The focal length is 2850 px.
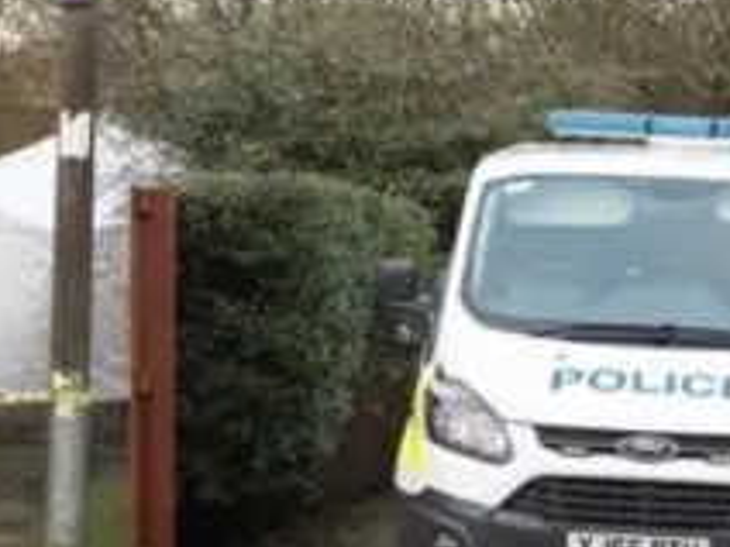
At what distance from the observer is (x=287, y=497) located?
569 inches

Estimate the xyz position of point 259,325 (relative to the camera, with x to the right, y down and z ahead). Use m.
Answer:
(-0.50, 0.25, 13.61)

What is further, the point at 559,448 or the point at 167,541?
the point at 167,541

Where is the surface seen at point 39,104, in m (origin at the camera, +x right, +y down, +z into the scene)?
(-5.09, -2.64, 44.84)

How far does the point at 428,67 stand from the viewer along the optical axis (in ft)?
69.6

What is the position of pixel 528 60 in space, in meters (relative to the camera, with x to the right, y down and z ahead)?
(1.33, -1.73, 23.08)

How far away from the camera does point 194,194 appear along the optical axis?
1334 centimetres

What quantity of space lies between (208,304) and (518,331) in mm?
2423

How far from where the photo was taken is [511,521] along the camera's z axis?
11.0m

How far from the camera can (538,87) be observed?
22593 millimetres

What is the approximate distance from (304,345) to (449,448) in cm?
266

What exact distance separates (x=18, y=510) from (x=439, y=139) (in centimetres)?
551

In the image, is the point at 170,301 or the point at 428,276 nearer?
the point at 170,301

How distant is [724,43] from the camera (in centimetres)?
3762

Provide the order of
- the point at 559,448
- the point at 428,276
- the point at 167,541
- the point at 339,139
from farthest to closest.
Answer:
the point at 339,139 > the point at 428,276 > the point at 167,541 > the point at 559,448

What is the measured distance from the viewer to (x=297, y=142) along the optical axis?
68.4 feet

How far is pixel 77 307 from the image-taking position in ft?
39.8

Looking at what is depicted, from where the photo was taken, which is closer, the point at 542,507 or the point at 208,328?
the point at 542,507

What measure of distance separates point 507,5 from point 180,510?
2216cm

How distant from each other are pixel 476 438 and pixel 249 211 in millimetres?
2758

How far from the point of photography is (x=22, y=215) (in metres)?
27.7

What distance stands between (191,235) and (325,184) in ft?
4.96

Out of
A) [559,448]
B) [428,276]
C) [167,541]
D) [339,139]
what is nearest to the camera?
[559,448]
